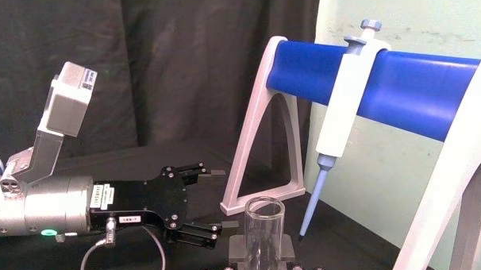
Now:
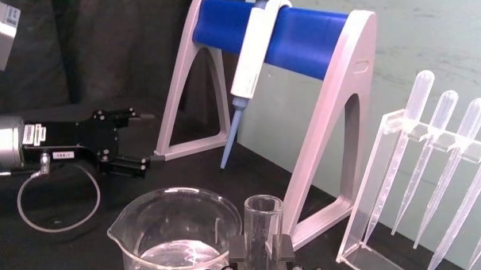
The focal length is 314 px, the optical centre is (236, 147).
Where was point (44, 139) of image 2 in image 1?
[111, 202]
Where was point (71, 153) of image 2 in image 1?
[138, 217]
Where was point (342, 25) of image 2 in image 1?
[471, 72]
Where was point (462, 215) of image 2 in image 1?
out of view
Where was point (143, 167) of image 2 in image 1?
[214, 236]
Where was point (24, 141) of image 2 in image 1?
[91, 205]
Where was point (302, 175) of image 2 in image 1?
[415, 262]
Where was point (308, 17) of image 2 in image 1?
[417, 62]
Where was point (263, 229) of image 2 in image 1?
moved
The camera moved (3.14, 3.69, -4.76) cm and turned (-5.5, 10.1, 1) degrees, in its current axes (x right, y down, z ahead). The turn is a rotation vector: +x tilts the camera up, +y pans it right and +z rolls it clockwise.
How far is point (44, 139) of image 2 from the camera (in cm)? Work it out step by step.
Match in image 1: (111, 202)
Lens distortion: small
Corrected for the turn = (111, 202) rotated by (5.5, -10.1, -1) degrees = (44, 178)
Shift in y = 178 - 139 = 39 px
Pixels from centre = 178 - 147 = 31 px
Depth = (focal length * move down - pixels from centre * move ahead) / shift = (314 * 3.69 - 31 * (-4.76)) / 39 = (1158.66 - (-147.56)) / 39 = 1306.22 / 39 = 33.5 cm
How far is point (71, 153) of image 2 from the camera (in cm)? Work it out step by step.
Match in image 1: (138, 217)
Lens distortion: small
Corrected for the turn = (138, 217) rotated by (5.5, -10.1, -1) degrees = (76, 192)
Shift in y = 192 - 153 = 39 px
Pixels from centre = 192 - 147 = 45 px
Depth = (focal length * move down - pixels from centre * move ahead) / shift = (314 * 3.69 - 45 * (-4.76)) / 39 = (1158.66 - (-214.2)) / 39 = 1372.86 / 39 = 35.2 cm
